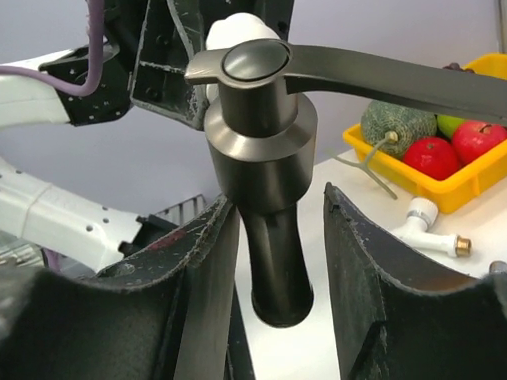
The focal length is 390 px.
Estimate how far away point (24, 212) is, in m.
0.41
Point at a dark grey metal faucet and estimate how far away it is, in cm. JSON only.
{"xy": [260, 124], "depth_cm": 9.8}
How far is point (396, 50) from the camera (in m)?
0.79
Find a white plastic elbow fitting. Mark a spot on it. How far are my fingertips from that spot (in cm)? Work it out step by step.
Where the fingertips would meet: pixel (283, 196), depth ~ 14.9 cm
White plastic elbow fitting: pixel (414, 234), depth ~ 49.1 cm
Forward = object depth - fingertip depth = 49.1 - 14.9 = 34.2 cm
Right of the fingertips ~ 15.6 cm
Down from the fingertips ~ 9.4 cm
Total distance = sqrt(forward**2 + right**2 + down**2) = sqrt(34.2**2 + 15.6**2 + 9.4**2) = 38.7 cm
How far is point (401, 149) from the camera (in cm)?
60.3
